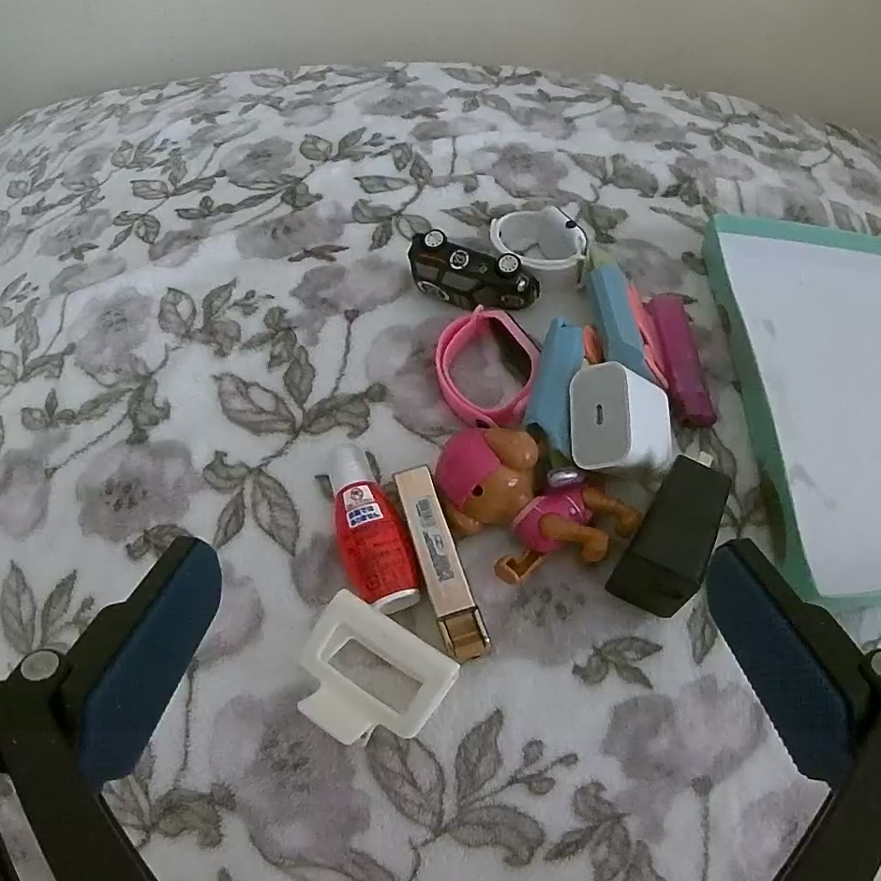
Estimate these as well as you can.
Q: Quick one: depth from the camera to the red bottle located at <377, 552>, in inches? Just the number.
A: 8.3
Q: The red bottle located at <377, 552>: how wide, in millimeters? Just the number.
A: 26
